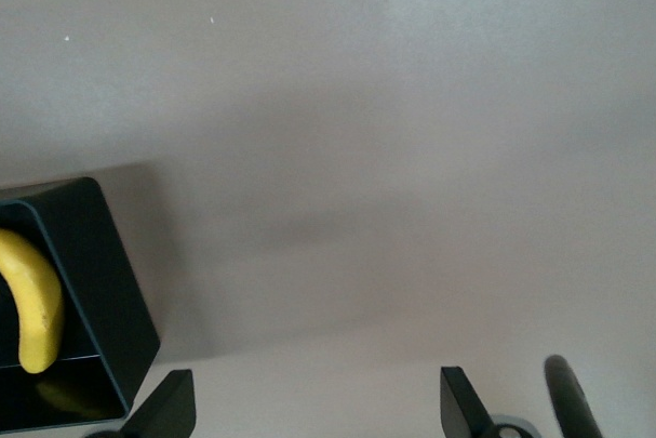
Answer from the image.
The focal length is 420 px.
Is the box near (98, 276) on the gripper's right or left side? left
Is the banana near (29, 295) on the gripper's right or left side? left
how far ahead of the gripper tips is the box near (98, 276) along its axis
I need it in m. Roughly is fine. around 0.23 m
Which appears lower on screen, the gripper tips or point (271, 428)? point (271, 428)
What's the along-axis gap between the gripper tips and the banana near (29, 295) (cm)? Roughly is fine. around 28 cm
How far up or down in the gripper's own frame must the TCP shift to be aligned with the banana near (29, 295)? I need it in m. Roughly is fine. 0.05 m down
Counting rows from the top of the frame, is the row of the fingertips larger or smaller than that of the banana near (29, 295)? larger
